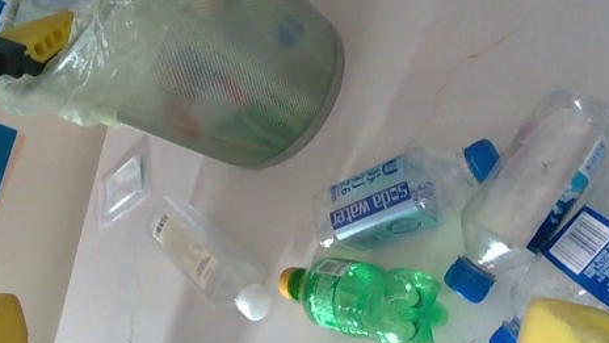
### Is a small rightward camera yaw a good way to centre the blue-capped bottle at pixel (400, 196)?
yes

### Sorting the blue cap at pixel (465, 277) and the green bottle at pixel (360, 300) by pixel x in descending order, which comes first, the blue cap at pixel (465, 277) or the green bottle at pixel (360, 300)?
the blue cap

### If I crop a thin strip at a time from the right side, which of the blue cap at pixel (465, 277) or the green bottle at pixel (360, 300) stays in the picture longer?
the green bottle

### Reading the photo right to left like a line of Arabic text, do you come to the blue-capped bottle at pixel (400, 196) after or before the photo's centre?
before

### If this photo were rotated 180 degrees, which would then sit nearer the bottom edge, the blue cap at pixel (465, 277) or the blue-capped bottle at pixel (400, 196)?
the blue-capped bottle

